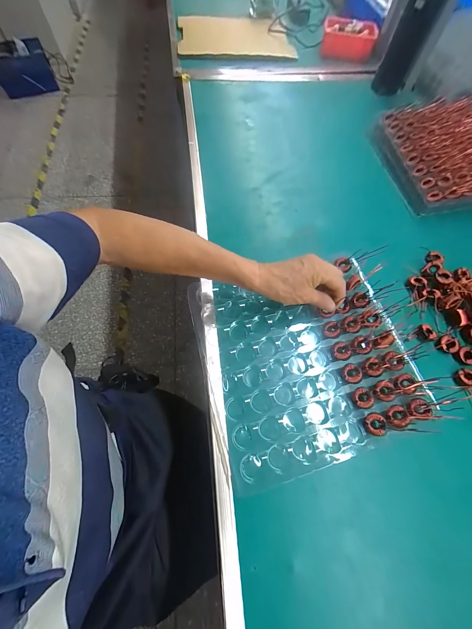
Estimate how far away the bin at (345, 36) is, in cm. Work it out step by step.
Edges: (322, 34), (376, 42)
True size ≈ 16.0 cm
Size in pixels = sqrt((376 - 322)^2 + (42 - 34)^2) = 55 px
Focal length ≈ 250 px
Depth = focal length * true size / size in pixels = 250 * 16.0 / 55 = 72.7 cm
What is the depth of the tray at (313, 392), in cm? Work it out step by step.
Edges: (218, 453), (441, 401)
True size ≈ 33.1 cm
Size in pixels = sqrt((441 - 218)^2 + (453 - 401)^2) = 229 px
Depth = focal length * true size / size in pixels = 250 * 33.1 / 229 = 36.1 cm
